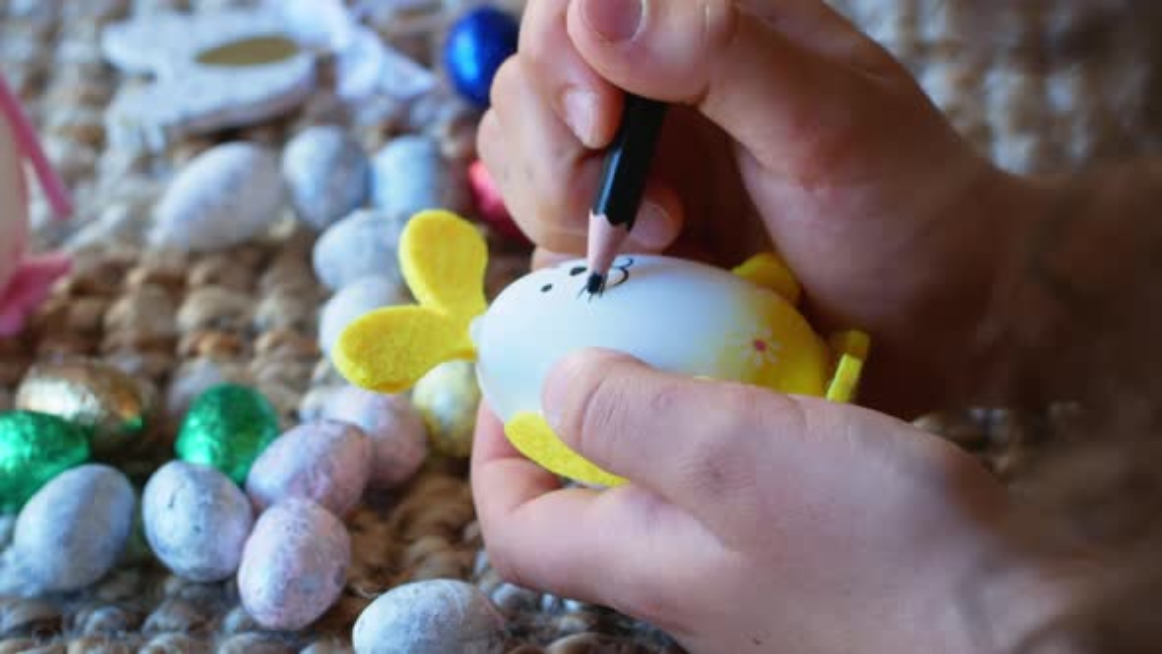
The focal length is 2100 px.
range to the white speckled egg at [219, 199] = 49 cm.
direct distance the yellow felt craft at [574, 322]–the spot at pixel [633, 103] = 4 cm.
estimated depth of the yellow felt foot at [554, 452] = 36 cm.
